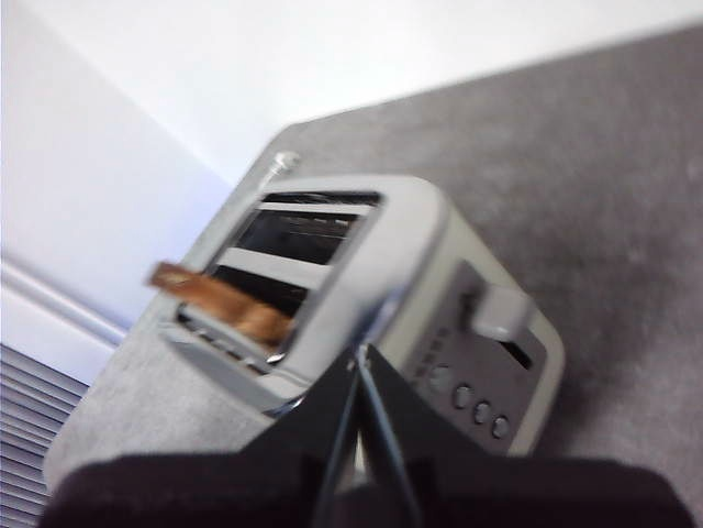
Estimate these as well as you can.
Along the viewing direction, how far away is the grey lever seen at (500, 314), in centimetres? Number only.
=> 23.7
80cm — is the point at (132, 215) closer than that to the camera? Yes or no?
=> no
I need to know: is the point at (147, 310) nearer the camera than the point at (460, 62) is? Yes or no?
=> no
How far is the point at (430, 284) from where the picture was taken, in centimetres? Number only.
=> 23.7
